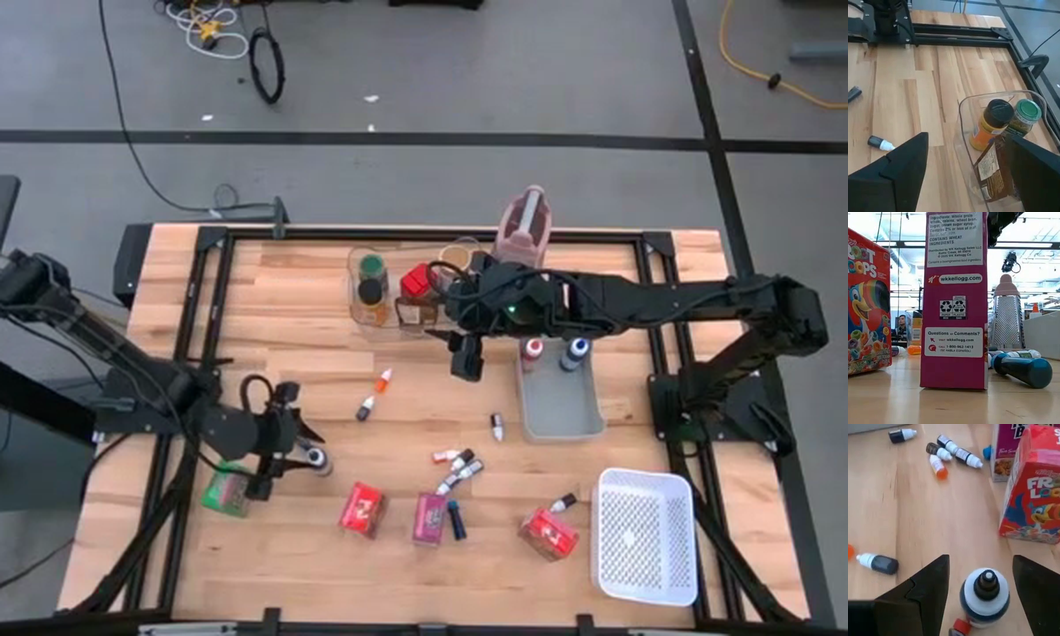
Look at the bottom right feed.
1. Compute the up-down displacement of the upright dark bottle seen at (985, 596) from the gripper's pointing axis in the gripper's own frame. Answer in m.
down by 0.015 metres
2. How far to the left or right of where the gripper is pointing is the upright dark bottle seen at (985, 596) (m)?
right by 0.001 metres
